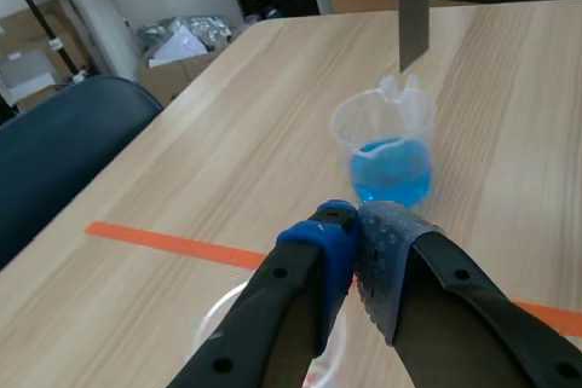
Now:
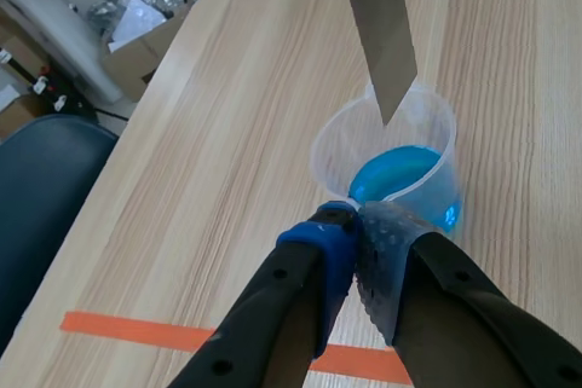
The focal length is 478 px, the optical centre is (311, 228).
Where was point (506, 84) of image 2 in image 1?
[482, 118]
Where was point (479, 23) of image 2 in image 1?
[472, 78]
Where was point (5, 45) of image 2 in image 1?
[59, 36]
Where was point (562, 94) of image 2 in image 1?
[520, 131]
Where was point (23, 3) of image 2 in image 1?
[84, 6]
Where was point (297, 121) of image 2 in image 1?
[318, 119]
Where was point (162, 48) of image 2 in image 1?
[199, 70]
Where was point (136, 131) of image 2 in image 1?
[181, 106]
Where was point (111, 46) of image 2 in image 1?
[151, 62]
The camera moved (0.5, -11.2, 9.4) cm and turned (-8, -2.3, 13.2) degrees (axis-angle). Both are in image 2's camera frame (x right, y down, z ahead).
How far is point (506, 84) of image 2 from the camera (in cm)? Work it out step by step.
Same point in image 1: (482, 118)
Lens distortion: small
Corrected for the turn = (482, 118) rotated by (8, 2.3, -13.2) degrees = (473, 2)
Shift in y = 2 - 84 = -82 px
Pixels from centre = 2 - 228 = -226 px
Depth = (focal length · move down - pixels from centre · move ahead) / shift = (478 · (-11.2) - (-226) · 9.4) / (-82) = (-5353.6 - (-2124.4)) / (-82) = -3229.2 / (-82) = 39.4 cm
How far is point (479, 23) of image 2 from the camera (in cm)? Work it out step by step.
Same point in image 1: (472, 78)
Lens distortion: small
Corrected for the turn = (472, 78) rotated by (8, 2.3, -13.2) degrees = (455, -40)
Shift in y = -40 - 23 = -63 px
Pixels from centre = -40 - 228 = -268 px
Depth = (focal length · move down - pixels from centre · move ahead) / shift = (478 · (-11.2) - (-268) · 9.4) / (-63) = (-5353.6 - (-2519.2)) / (-63) = -2834.4 / (-63) = 45.0 cm
